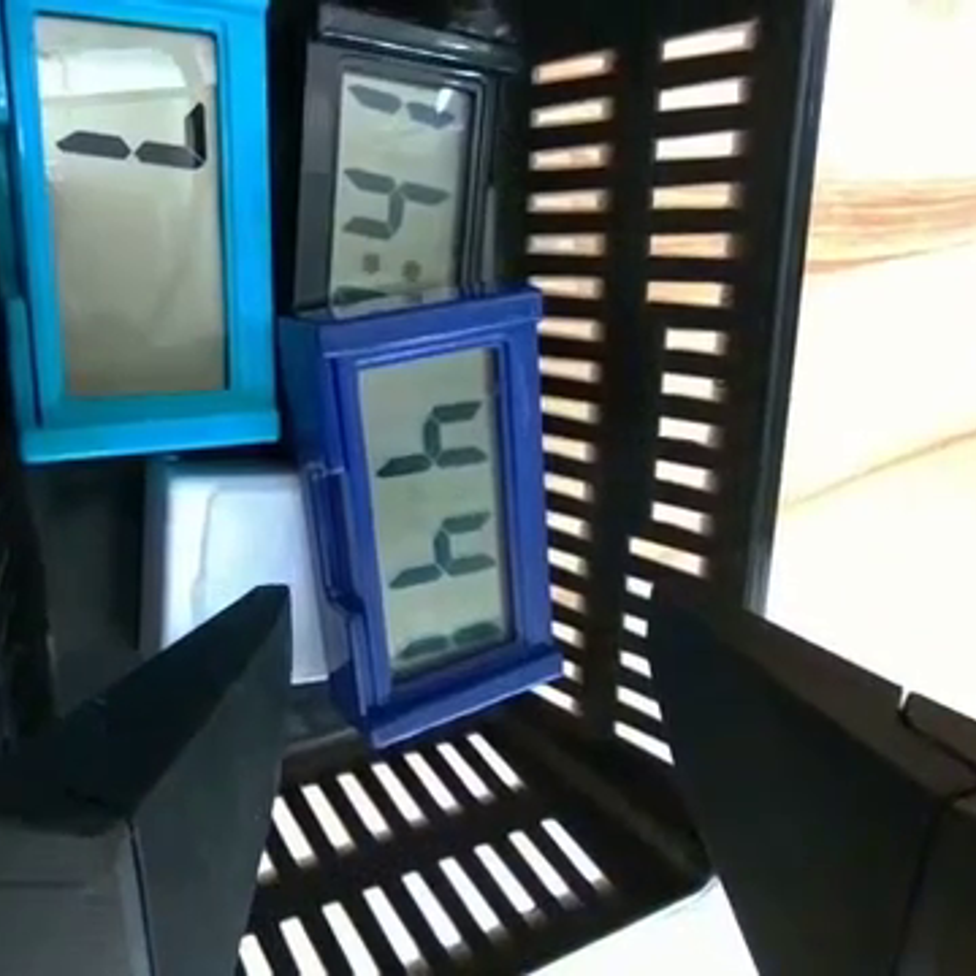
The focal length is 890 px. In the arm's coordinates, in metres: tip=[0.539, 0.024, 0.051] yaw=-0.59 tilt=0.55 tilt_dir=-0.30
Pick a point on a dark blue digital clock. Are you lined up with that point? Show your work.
Dark blue digital clock: pixel (418, 511)
Going straight down, the gripper lands at: (395, 583)
Offset right in the image ≈ 0.004 m
Offset up in the image ≈ 0.011 m
Image right, in the arm's axes = (cos(yaw), sin(yaw)) = (cos(-0.59), sin(-0.59)) = (0.831, -0.556)
Image up, in the arm's axes = (-sin(yaw), cos(yaw)) = (0.556, 0.831)
Move = offset right × image right + offset up × image up = 0.004 × (0.831, -0.556) + 0.011 × (0.556, 0.831) = (0.009, 0.007) m
New position = tip + move = (0.539, 0.024) + (0.009, 0.007) = (0.548, 0.031) m
Length of the move = √(0.009² + 0.007²) = 0.011 m
Lined up (within 0.02 m)? 0.011 < 0.02, so yes
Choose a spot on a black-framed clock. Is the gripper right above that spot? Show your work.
Black-framed clock: pixel (389, 166)
Going straight down, the gripper lands at: (395, 583)
Offset right in the image ≈ 0.008 m
Offset up in the image ≈ 0.060 m
Image right, in the arm's axes = (cos(yaw), sin(yaw)) = (cos(-0.59), sin(-0.59)) = (0.831, -0.556)
Image up, in the arm's axes = (-sin(yaw), cos(yaw)) = (0.556, 0.831)
Move = offset right × image right + offset up × image up = 0.008 × (0.831, -0.556) + 0.060 × (0.556, 0.831) = (0.040, 0.045) m
New position = tip + move = (0.539, 0.024) + (0.040, 0.045) = (0.579, 0.069) m
Length of the move = √(0.040² + 0.045²) = 0.060 m
Lined up (within 0.02 m)? 0.060 ≥ 0.02, so no
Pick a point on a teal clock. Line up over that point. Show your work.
Teal clock: pixel (134, 223)
Going straight down, the gripper lands at: (395, 583)
Offset right in the image ≈ -0.033 m
Offset up in the image ≈ 0.050 m
Image right, in the arm's axes = (cos(yaw), sin(yaw)) = (cos(-0.59), sin(-0.59)) = (0.831, -0.556)
Image up, in the arm's axes = (-sin(yaw), cos(yaw)) = (0.556, 0.831)
Move = offset right × image right + offset up × image up = -0.033 × (0.831, -0.556) + 0.050 × (0.556, 0.831) = (0.000, 0.060) m
New position = tip + move = (0.539, 0.024) + (0.000, 0.060) = (0.539, 0.084) m
Length of the move = √(0.000² + 0.060²) = 0.060 m
Lined up already (within 0.02 m)? 0.060 ≥ 0.02, so no
